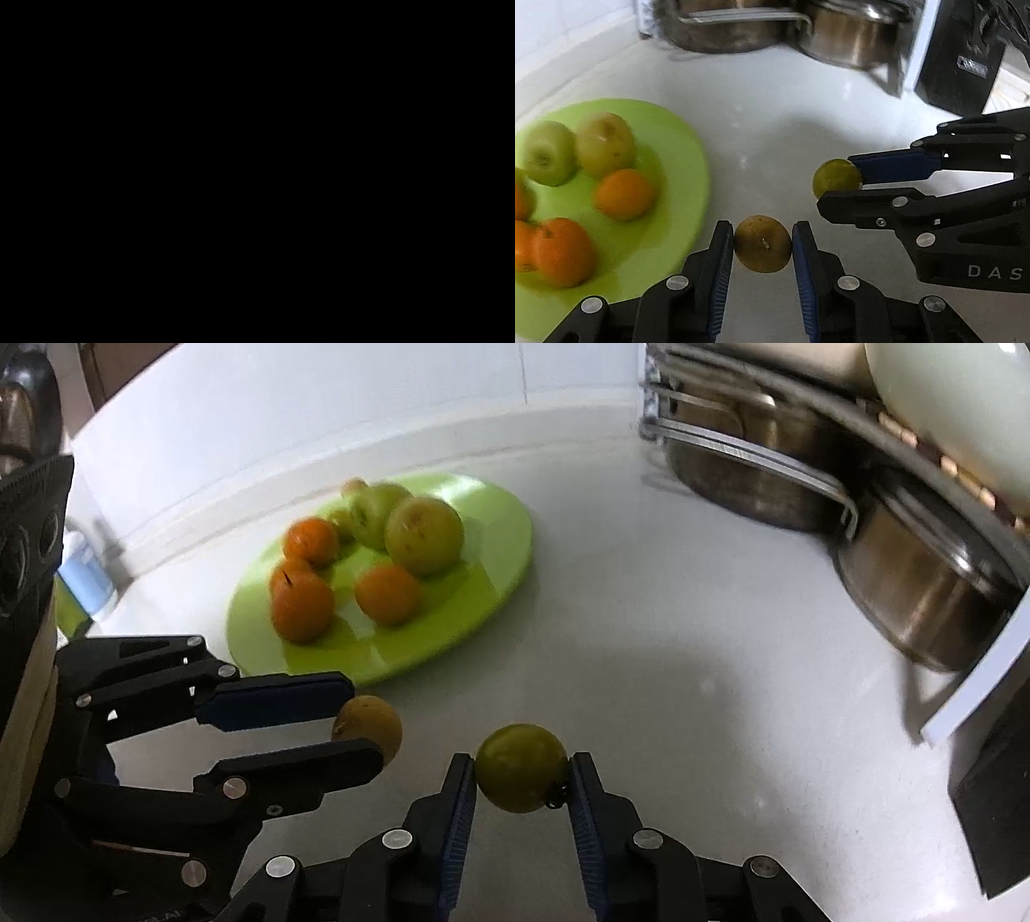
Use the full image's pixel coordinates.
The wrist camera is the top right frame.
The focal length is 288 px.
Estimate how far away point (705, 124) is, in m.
0.260
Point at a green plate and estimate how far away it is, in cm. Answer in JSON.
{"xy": [672, 138], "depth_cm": 21.9}
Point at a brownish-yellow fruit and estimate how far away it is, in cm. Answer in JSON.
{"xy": [763, 244], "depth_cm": 11.7}
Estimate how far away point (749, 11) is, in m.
0.310
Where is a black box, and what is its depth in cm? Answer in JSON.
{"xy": [960, 62], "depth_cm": 27.1}
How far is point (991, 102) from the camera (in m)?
0.353
